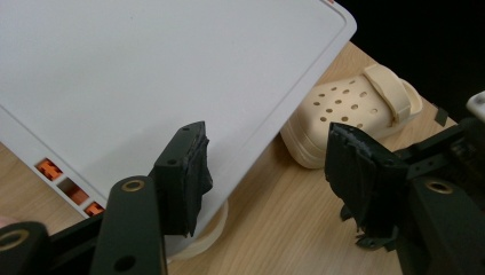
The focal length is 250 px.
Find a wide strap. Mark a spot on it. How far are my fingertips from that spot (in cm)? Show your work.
Where the fingertips would meet: pixel (264, 142), depth ≈ 11.2 cm
Wide strap: pixel (384, 80), depth ≈ 30.2 cm
Forward = object depth - fingertip depth = 30.2 - 11.2 = 19.0 cm
Right of the fingertips ≈ 16.4 cm
Down from the fingertips ≈ -7.1 cm
Straight-line distance = √(forward² + right² + down²) = √(19.0² + 16.4² + (-7.1)²) = 26.1 cm
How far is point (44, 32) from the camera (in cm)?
12.8
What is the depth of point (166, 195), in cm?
7.1
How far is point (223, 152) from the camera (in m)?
0.124
